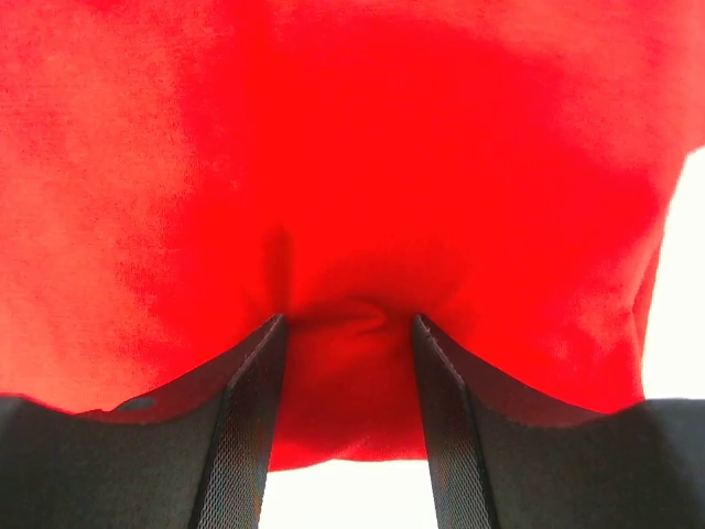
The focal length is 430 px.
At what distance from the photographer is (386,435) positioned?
0.149 m

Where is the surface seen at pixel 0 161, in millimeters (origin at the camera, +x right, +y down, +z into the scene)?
(-114, -35, 138)

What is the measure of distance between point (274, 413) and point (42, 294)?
0.091 meters

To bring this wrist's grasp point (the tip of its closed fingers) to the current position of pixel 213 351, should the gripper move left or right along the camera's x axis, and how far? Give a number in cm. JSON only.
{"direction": "left", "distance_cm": 4.6}

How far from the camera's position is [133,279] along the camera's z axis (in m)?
0.143

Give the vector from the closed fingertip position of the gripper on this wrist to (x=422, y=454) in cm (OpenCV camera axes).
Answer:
(2.6, 4.6, 0.3)

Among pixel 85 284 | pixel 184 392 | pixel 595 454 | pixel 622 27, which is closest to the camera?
pixel 595 454

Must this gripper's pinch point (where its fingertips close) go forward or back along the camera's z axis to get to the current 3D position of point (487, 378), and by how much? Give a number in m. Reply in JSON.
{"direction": "back", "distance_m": 0.058}

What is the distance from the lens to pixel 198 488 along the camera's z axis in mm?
66

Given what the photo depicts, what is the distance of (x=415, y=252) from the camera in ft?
0.448

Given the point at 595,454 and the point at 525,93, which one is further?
the point at 525,93

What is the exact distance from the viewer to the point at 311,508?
0.189 metres

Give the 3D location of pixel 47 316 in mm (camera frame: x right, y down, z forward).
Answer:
(-104, 16, 146)

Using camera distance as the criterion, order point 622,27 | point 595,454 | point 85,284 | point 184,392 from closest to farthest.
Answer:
point 595,454, point 184,392, point 622,27, point 85,284

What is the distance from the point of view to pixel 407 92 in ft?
0.423

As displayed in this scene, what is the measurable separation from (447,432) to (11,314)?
0.148m

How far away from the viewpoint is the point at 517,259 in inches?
5.32

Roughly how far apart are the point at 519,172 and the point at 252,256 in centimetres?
8.7

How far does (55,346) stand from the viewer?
147mm

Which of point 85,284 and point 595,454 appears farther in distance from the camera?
point 85,284

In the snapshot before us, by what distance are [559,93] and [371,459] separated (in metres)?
0.133

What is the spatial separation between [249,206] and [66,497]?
10.6cm

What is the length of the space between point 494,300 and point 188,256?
10.0 cm

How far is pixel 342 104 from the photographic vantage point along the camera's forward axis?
0.131 meters

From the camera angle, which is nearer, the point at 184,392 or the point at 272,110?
the point at 184,392

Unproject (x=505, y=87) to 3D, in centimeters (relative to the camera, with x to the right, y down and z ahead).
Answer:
(4.5, -5.4, 12.7)

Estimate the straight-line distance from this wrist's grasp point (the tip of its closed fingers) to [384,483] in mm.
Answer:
76
